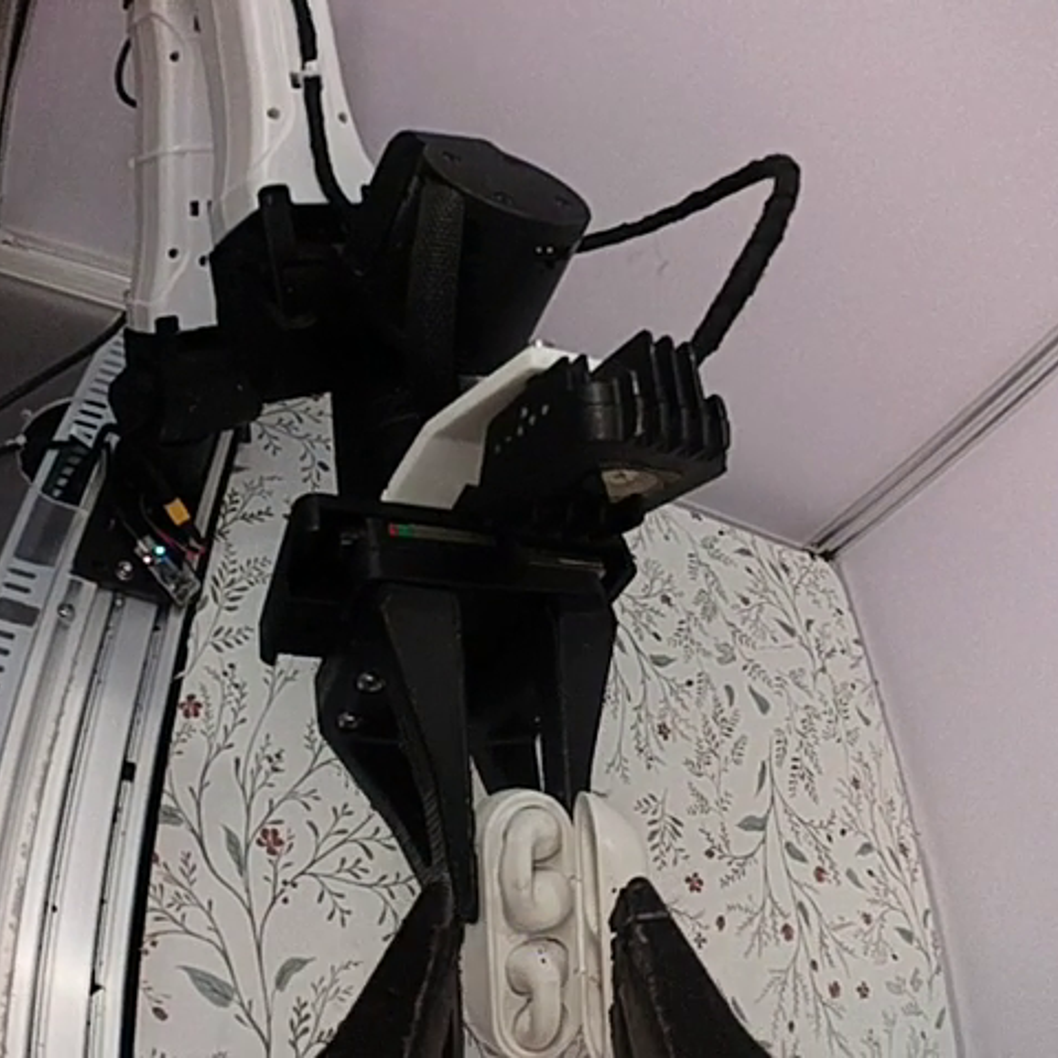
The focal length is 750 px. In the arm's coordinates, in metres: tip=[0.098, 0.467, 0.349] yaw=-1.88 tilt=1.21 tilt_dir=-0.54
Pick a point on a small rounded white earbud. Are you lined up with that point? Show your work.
Small rounded white earbud: pixel (534, 893)
Going straight down, the gripper lands at: (207, 996)
Gap right in the picture ≈ 0.029 m
Gap up in the picture ≈ 0.015 m
Picture right, in the arm's axes = (cos(yaw), sin(yaw)) = (cos(-1.88), sin(-1.88)) = (-0.304, -0.953)
Picture up, in the arm's axes = (-sin(yaw), cos(yaw)) = (0.953, -0.304)
Move = gap right * picture right + gap up * picture up = 0.029 * (-0.304, -0.953) + 0.015 * (0.953, -0.304) = (0.005, -0.032) m
Goal = tip + move = (0.098, 0.467) + (0.005, -0.032) = (0.103, 0.435) m
Length of the move = sqrt(0.005^2 + (-0.032)^2) = 0.032 m
Lined up (within 0.02 m)? 0.032 >= 0.02, so no
